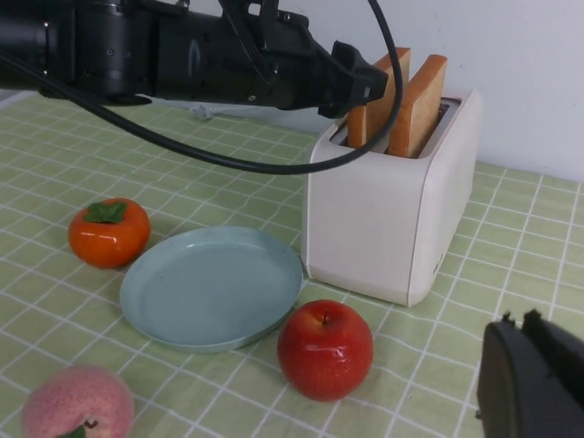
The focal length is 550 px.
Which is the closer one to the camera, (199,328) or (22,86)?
(22,86)

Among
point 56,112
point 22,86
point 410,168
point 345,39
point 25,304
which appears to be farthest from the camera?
point 56,112

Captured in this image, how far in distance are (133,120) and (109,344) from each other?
1.854ft

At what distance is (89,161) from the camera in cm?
87.1

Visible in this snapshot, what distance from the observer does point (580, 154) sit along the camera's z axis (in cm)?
74.3

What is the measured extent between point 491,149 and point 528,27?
175 millimetres

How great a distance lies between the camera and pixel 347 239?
514 millimetres

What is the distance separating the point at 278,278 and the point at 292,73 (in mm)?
274

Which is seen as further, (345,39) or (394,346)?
(345,39)

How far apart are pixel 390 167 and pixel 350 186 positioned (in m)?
0.041

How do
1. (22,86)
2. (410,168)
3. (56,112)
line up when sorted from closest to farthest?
1. (22,86)
2. (410,168)
3. (56,112)

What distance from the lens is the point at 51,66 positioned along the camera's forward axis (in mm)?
309

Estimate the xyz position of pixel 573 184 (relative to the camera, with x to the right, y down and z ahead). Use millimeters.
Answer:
(375, -46, 734)

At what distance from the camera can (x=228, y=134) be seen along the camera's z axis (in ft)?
3.041

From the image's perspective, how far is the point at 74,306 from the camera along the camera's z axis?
23.11 inches

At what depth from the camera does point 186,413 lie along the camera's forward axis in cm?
46.3

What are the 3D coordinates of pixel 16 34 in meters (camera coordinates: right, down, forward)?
(-0.144, -0.097, 0.295)

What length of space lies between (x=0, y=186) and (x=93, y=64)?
1.954 feet

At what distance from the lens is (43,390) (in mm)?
410

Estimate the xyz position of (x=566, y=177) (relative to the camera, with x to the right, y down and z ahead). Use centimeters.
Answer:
(38.1, -5.8, 76.5)

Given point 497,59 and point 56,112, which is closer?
point 497,59

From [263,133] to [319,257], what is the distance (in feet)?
1.387

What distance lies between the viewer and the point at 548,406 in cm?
8.0
